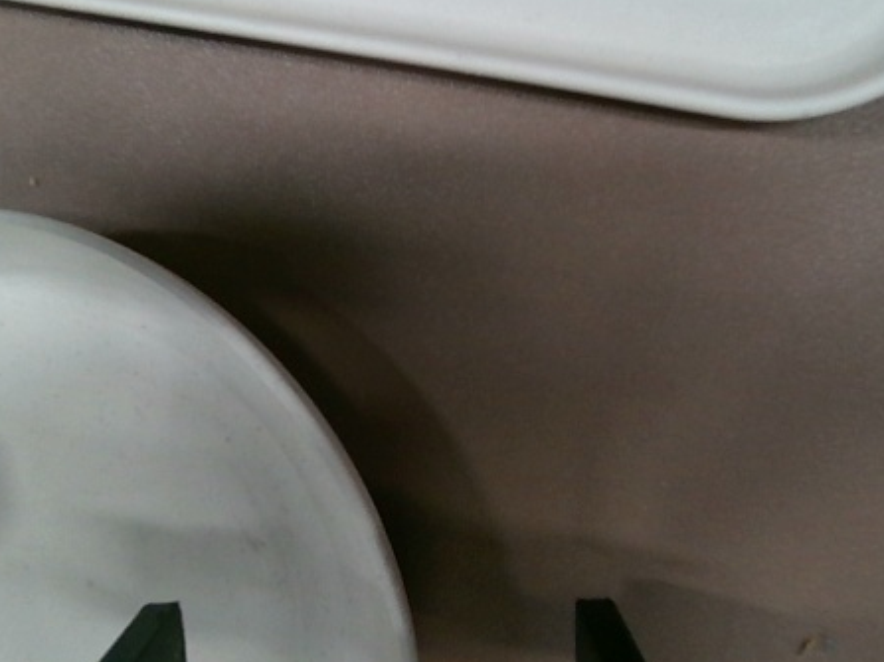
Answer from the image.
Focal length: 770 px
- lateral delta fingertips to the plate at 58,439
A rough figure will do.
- Left by 8cm.
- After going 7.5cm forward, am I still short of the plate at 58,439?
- No.
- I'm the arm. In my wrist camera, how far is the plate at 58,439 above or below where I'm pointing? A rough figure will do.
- Up by 3cm.
